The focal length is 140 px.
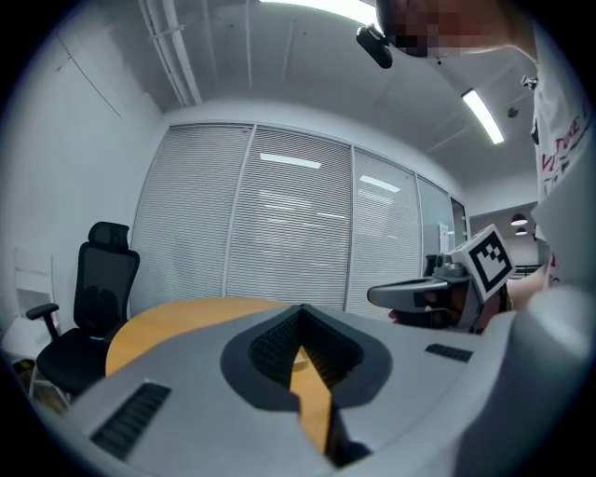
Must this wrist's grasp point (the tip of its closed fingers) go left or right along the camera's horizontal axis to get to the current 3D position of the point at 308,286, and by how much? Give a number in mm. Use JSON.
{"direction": "right", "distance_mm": 69}

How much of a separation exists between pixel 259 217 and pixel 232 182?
1.226ft

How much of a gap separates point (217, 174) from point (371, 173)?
4.714 ft

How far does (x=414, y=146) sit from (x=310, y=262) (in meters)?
2.248

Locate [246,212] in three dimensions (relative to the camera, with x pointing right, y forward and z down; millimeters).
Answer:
(-403, 1031, -197)

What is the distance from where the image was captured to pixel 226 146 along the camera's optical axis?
1.032 meters

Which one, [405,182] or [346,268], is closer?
[346,268]

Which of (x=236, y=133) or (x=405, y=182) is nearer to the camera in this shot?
(x=236, y=133)

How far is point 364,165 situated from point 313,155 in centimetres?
54.7

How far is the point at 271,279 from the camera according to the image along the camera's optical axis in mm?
1030

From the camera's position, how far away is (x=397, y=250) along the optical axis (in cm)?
125.5

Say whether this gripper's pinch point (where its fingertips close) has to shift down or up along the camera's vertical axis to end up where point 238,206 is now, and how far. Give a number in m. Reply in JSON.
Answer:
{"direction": "up", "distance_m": 0.302}

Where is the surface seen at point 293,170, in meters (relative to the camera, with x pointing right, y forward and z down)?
(-0.043, 1.125, -0.583)

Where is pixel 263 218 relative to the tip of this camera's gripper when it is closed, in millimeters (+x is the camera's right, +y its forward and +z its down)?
(-282, 941, -207)

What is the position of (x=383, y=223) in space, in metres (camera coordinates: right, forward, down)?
(0.819, 1.246, -0.150)

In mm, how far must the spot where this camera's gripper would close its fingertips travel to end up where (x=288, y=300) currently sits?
1027

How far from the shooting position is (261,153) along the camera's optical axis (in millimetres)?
1083

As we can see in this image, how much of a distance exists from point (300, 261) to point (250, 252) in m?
0.382

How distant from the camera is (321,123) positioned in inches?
48.03

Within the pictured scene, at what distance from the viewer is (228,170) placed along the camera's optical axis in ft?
3.359

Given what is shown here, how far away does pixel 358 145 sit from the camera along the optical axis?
4.085ft

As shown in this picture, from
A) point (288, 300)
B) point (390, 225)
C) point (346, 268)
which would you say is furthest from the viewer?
point (390, 225)

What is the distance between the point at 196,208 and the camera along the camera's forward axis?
95.9 centimetres

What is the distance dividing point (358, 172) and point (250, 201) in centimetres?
103.9

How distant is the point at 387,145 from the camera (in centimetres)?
137.3

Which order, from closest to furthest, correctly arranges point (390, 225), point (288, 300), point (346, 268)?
point (288, 300) → point (346, 268) → point (390, 225)

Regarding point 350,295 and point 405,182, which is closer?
point 350,295
